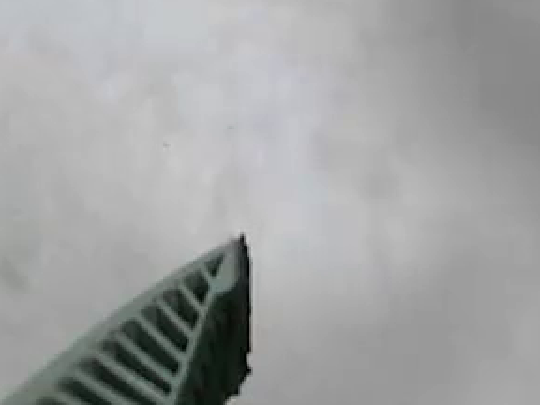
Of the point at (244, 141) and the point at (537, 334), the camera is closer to the point at (537, 334).
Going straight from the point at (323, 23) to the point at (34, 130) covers eight centimetres.
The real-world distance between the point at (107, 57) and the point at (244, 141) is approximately five centimetres.
